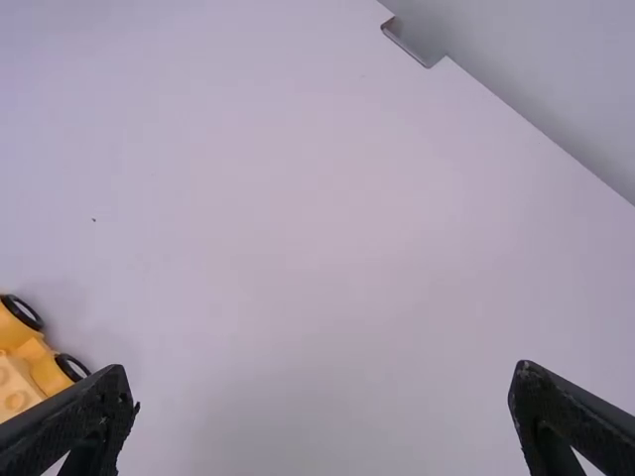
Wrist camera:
Depth reading at point 247,337?
A. 25.1cm
B. 39.8cm
Answer: A
need distance point 487,445 to point 573,24
A. 8.9cm
B. 17.1cm
C. 33.0cm
Answer: C
Estimate how far from the lens point 487,445 is.
A. 25.2cm
B. 96.2cm
C. 61.6cm
D. 39.4cm
Answer: A
Which is closest to the camera between point 173,334 and point 545,77?
A. point 545,77
B. point 173,334
Answer: B
What distance separates point 297,296 from the camera?
A. 26.6cm
B. 13.8cm
Answer: A
Can you tell how far point 573,24 is from the camera?
A. 61.5cm
B. 31.2cm
C. 8.0cm
D. 15.8cm
Answer: B
